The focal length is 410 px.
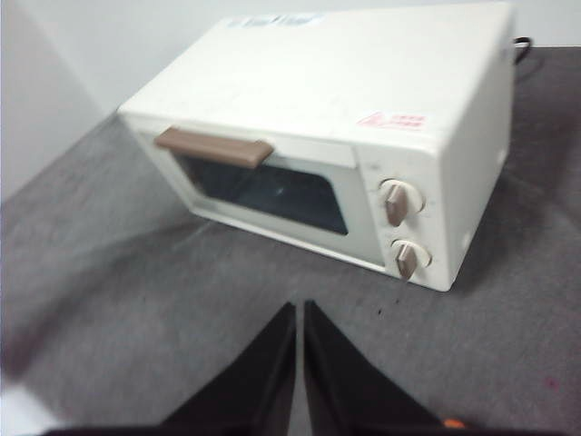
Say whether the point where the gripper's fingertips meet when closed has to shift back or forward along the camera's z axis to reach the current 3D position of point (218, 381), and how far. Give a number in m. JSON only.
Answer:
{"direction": "back", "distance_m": 0.044}

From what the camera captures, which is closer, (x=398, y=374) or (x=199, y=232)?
(x=398, y=374)

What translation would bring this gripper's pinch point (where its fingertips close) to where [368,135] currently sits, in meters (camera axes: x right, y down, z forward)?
(0.049, -0.088, 0.171)

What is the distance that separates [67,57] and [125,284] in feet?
3.607

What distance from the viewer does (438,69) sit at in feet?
1.058

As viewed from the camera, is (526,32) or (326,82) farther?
(526,32)

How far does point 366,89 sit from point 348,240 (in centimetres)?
15.3

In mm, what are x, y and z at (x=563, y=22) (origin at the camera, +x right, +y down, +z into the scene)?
(389, -285, 598)

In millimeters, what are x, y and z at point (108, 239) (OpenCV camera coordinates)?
(-292, 35, 635)

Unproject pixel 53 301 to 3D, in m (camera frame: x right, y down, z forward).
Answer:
(-0.343, 0.118, 0.577)

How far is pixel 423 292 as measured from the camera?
423 millimetres

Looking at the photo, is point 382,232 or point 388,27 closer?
point 382,232

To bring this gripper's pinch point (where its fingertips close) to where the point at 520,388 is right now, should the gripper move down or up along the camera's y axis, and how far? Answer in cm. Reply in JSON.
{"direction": "down", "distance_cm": 11.3}

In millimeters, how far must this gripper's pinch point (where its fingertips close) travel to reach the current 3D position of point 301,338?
321

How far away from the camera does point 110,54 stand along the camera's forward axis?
120.5 cm

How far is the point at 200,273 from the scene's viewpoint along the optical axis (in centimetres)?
53.3

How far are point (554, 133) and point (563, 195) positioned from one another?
0.349 ft

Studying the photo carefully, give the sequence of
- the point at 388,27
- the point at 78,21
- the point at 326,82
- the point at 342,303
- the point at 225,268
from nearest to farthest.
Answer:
the point at 326,82
the point at 388,27
the point at 342,303
the point at 225,268
the point at 78,21

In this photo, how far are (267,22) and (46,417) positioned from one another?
51.7cm

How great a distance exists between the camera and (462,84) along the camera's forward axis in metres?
0.301

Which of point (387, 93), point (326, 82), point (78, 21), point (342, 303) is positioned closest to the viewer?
point (387, 93)

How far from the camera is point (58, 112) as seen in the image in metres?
1.370

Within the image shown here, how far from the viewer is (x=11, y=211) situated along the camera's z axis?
77.6 cm

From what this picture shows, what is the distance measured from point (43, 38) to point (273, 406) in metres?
1.557

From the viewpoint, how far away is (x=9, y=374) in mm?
509

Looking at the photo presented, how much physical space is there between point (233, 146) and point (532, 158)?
0.367 meters

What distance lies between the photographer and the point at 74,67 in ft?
4.411
